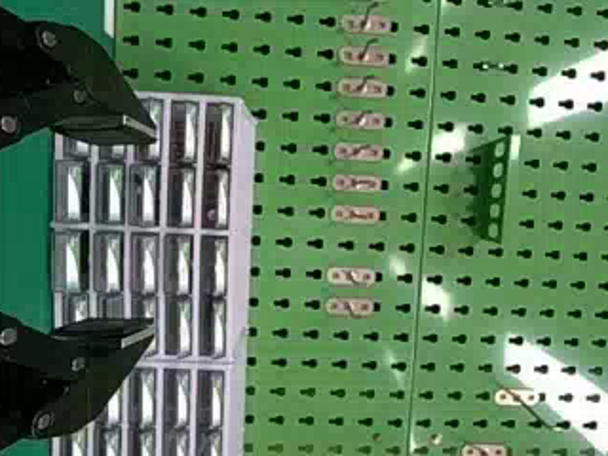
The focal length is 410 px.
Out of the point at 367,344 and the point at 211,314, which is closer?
the point at 211,314

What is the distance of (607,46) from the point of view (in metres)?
0.73

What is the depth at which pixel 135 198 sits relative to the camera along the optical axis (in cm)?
56.1

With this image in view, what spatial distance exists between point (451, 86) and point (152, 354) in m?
0.66

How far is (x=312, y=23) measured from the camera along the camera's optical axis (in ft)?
2.40

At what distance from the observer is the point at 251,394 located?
773 mm

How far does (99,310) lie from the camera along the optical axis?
0.57 meters

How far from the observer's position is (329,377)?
0.76 metres

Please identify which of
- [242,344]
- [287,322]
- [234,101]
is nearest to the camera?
[234,101]

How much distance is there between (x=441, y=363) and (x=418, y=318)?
10.0 centimetres

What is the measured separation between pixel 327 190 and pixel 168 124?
297 mm

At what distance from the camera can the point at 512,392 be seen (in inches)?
29.80

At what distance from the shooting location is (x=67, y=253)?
54.7cm

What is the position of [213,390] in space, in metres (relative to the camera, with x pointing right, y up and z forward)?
(-0.125, -0.227, 0.578)

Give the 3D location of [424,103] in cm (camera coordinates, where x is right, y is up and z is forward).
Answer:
(22.1, 22.7, 73.6)

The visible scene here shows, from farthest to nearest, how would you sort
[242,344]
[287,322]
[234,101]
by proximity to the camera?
[287,322] → [242,344] → [234,101]

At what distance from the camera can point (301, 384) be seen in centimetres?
76.0

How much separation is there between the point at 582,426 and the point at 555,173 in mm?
498

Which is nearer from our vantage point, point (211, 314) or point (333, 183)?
point (211, 314)

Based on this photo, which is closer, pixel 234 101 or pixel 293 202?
pixel 234 101

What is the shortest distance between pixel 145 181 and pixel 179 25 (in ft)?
1.15

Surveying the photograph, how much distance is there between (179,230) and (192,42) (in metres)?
0.38

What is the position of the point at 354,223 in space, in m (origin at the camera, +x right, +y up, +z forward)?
(0.092, 0.008, 0.740)
